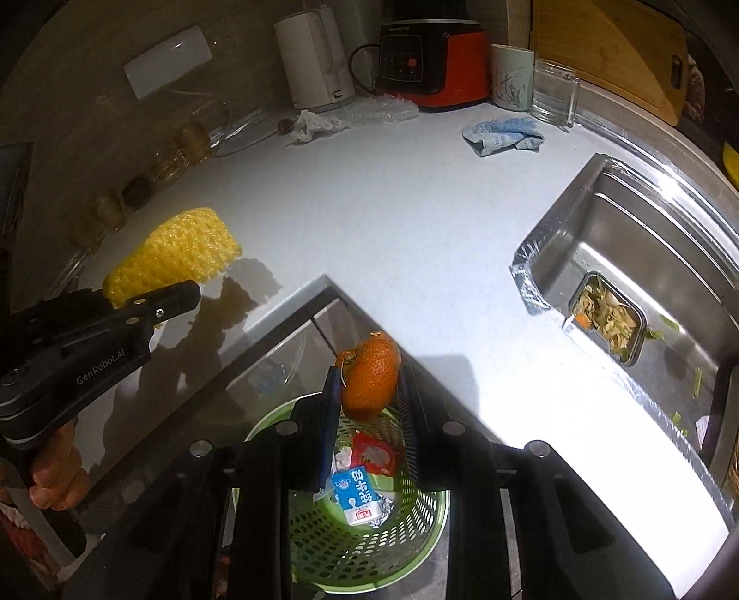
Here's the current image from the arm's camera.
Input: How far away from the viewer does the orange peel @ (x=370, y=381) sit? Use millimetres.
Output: 112
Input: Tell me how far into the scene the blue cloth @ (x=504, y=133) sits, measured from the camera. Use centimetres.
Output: 30.9
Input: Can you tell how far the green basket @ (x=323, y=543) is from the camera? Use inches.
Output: 13.9
